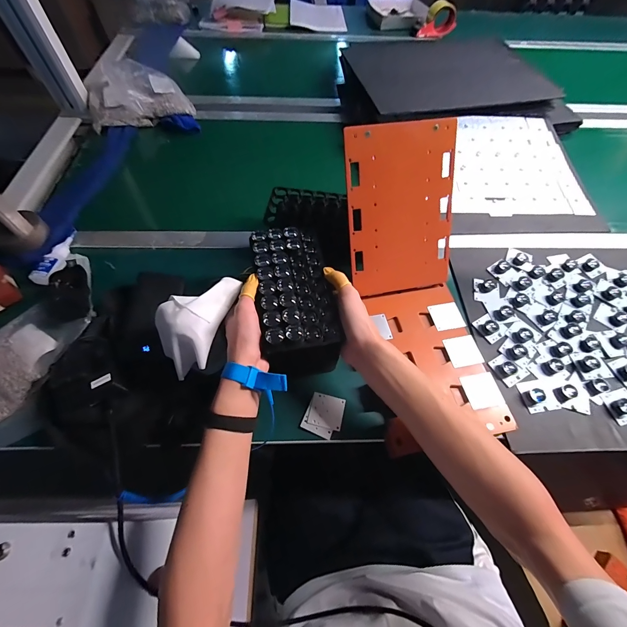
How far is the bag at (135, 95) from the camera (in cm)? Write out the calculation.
Endpoints: (89, 112), (191, 101)
Real size ≈ 26.5 cm
Size in the image = sqrt((191 - 89)^2 + (112 - 101)^2) = 103 px
Focal length ≈ 300 px
Depth = focal length * real size / size in the image = 300 * 26.5 / 103 = 77.2 cm
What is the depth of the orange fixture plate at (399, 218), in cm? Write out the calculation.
Endpoints: (399, 121), (410, 290)
Real size ≈ 25.3 cm
Size in the image = sqrt((410 - 399)^2 + (290 - 121)^2) = 169 px
Depth = focal length * real size / size in the image = 300 * 25.3 / 169 = 44.9 cm
